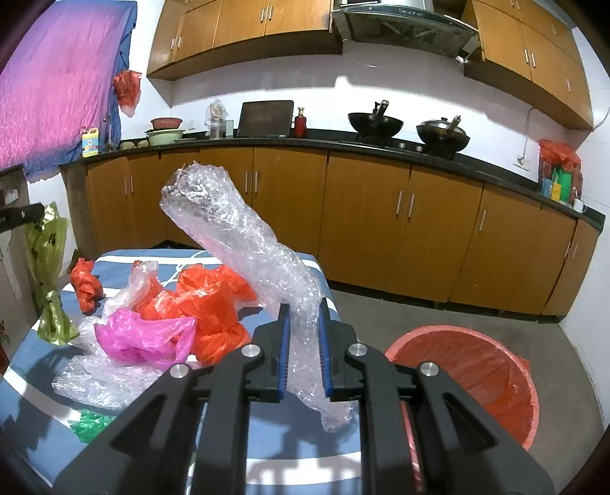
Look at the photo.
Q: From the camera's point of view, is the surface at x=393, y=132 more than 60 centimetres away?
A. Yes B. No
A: A
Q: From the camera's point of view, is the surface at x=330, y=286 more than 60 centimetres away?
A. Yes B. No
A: A
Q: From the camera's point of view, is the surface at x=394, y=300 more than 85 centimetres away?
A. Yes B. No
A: A
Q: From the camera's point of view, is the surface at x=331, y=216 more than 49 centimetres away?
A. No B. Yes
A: B
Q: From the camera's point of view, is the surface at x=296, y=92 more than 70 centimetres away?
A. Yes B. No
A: A
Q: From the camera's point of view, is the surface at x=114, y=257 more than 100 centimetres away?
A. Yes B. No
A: B
